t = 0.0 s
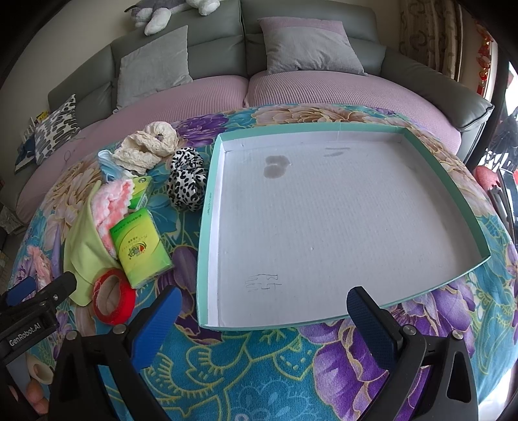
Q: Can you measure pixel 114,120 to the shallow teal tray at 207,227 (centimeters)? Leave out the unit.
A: 75.9
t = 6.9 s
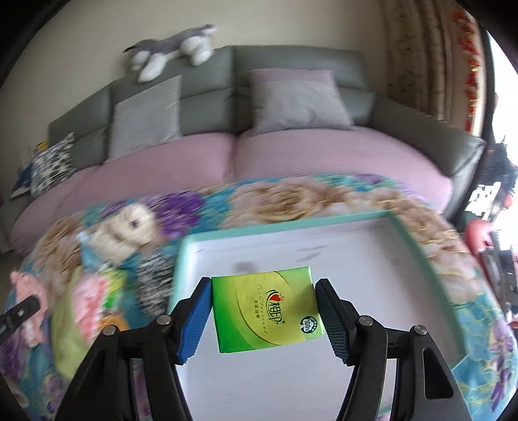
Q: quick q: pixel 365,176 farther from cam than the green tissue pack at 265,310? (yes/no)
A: yes
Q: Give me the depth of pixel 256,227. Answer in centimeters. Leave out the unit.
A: 24.9
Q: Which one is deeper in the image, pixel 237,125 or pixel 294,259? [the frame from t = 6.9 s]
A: pixel 237,125
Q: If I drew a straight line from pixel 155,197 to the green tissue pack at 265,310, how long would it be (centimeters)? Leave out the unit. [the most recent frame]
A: 39.3
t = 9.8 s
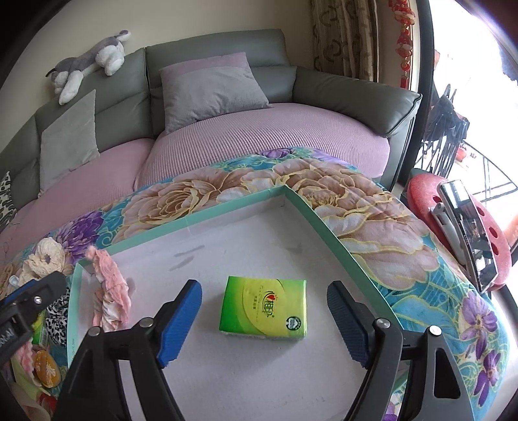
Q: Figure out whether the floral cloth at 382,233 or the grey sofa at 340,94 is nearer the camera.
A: floral cloth
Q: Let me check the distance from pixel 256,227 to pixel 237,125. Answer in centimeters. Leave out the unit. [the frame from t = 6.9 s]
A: 81.4
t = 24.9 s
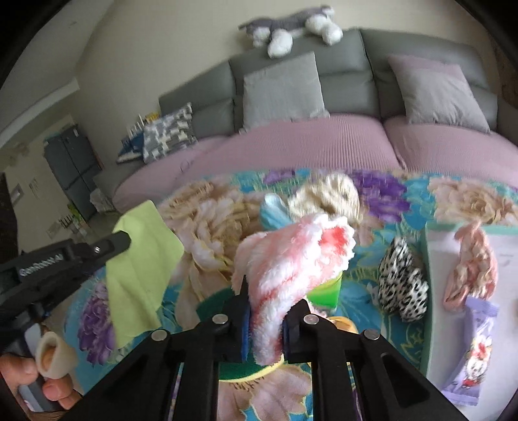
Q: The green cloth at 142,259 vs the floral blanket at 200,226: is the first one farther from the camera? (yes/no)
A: no
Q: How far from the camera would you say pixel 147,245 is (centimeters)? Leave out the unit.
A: 17.3
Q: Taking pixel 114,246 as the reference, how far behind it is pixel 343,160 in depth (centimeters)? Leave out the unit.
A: 26.8
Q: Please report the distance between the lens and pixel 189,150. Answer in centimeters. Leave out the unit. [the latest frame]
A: 95.4
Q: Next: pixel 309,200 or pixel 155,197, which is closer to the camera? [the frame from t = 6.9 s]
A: pixel 309,200
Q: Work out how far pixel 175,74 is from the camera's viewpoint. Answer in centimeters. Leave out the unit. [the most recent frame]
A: 119.2
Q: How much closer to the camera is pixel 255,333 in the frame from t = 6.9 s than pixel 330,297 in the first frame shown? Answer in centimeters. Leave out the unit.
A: 4.6
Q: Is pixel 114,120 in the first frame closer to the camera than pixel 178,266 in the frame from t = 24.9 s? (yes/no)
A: no
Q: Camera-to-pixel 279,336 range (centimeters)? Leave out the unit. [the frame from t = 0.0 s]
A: 13.2
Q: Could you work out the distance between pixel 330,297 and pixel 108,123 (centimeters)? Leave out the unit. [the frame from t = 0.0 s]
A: 88.9
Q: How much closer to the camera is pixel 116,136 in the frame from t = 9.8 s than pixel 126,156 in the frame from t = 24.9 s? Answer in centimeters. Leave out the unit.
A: 50.6
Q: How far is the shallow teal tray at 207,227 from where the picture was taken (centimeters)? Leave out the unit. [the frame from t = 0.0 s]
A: 16.5
